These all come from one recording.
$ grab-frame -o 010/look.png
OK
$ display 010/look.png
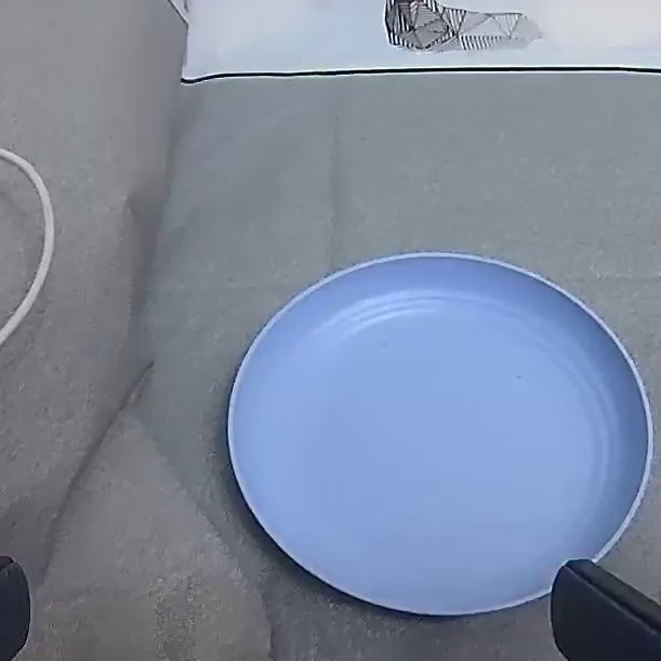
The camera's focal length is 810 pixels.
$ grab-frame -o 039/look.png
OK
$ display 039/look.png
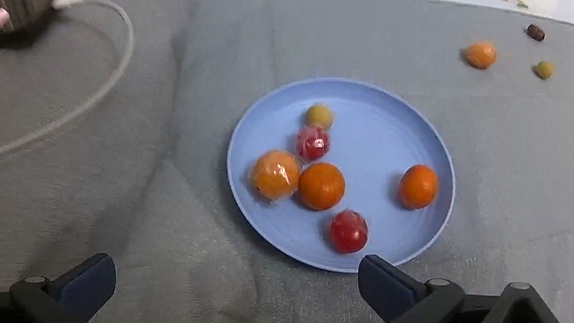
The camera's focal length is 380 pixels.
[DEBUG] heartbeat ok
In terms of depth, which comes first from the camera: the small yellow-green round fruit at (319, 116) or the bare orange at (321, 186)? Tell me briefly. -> the bare orange
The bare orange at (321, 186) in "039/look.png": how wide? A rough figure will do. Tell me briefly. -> Approximately 4 cm.
